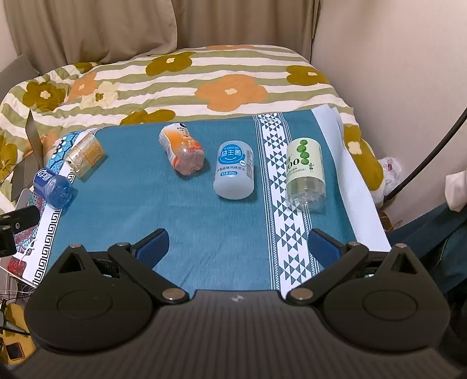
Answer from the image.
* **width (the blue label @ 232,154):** 0.036 m
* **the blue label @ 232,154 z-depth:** 0.317 m
